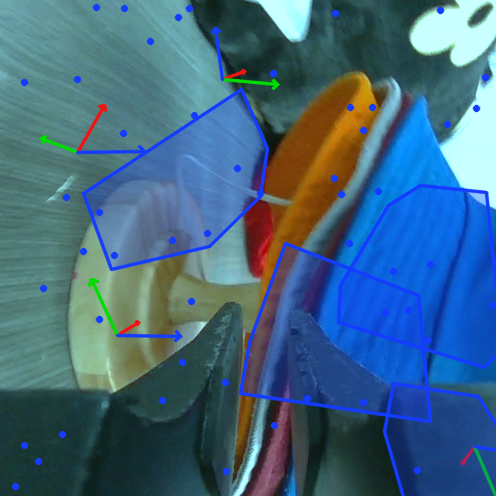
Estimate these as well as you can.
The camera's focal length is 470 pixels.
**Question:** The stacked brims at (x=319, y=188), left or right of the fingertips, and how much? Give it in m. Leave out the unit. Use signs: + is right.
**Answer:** 0.023

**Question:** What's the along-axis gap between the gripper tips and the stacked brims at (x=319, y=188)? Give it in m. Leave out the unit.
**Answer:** 0.061

